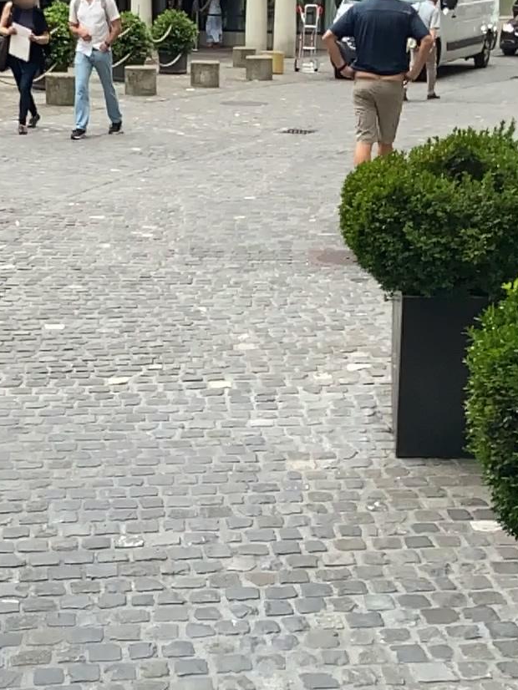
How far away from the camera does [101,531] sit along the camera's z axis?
4.06m

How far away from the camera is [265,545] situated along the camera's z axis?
397 cm

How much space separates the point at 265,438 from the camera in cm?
496

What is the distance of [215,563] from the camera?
383 centimetres

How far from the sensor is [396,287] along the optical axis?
4708mm

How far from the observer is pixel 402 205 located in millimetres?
4619
